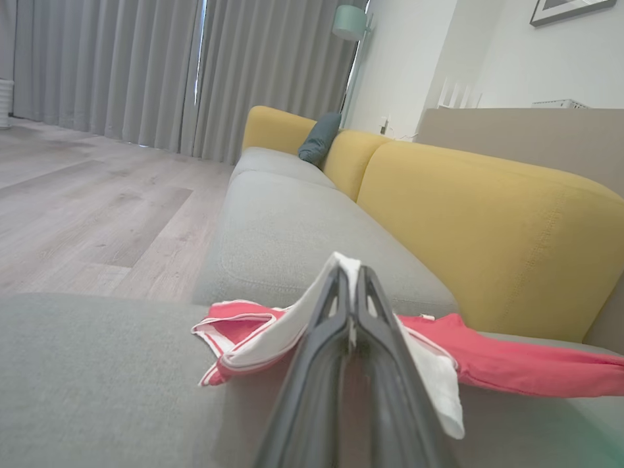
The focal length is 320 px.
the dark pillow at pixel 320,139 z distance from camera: 243 centimetres.
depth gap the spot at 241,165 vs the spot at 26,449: 160 centimetres.
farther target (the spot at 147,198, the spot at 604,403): The spot at 147,198.
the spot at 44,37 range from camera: 313 centimetres.
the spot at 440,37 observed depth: 176 centimetres.
